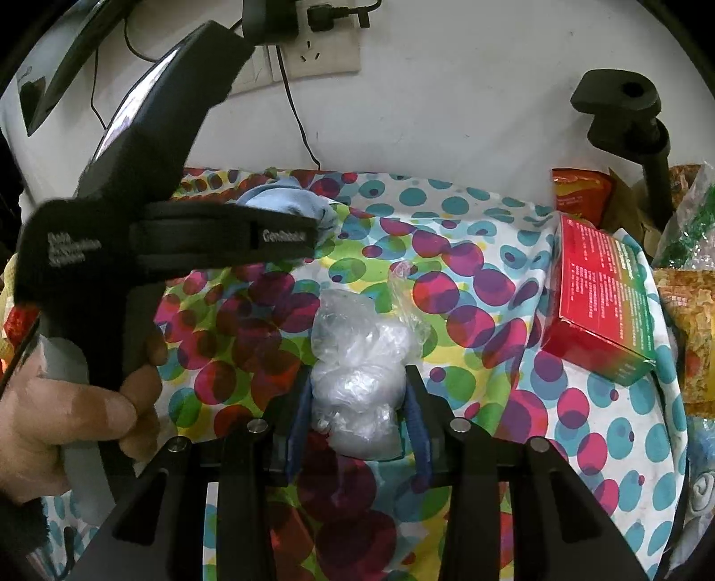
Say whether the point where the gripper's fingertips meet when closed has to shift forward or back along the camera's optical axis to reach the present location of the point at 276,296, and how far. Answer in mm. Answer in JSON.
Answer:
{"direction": "forward", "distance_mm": 44}

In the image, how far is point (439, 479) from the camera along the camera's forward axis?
63 millimetres

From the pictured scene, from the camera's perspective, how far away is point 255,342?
0.151 m

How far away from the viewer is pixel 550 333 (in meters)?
0.119

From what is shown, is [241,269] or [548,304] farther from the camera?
[241,269]

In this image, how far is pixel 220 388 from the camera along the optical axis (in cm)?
13.4

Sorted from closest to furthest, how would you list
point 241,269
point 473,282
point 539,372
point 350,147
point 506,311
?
point 539,372
point 506,311
point 473,282
point 241,269
point 350,147

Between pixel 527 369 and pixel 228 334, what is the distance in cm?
17.4

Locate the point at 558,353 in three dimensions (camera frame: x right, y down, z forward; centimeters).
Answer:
(11.2, 2.7, 12.1)

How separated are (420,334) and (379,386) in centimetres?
5.3

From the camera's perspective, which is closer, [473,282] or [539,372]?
[539,372]

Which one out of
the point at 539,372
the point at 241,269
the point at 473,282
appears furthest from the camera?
the point at 241,269

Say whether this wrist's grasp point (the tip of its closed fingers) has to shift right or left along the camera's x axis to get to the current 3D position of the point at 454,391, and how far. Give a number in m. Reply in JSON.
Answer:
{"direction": "right", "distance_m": 0.045}

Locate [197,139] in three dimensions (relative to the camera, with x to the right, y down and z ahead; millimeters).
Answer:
(-203, -210, 262)

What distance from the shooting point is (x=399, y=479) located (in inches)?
3.78

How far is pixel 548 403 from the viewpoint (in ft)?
0.356

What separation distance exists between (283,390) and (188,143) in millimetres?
116

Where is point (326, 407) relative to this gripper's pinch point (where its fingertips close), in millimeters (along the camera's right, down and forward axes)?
(-12, 3, -31)

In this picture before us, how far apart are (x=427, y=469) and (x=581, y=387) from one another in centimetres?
11.2

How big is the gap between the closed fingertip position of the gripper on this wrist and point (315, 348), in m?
0.028

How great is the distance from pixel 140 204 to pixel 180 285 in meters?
0.167

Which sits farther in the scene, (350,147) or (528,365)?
(350,147)

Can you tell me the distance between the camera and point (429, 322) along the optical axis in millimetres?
149

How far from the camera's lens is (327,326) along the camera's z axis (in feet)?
0.386

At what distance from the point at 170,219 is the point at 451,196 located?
0.228 metres

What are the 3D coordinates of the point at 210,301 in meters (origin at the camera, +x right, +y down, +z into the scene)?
(-0.104, -0.002, 0.177)

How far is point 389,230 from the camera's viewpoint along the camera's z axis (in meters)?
0.199
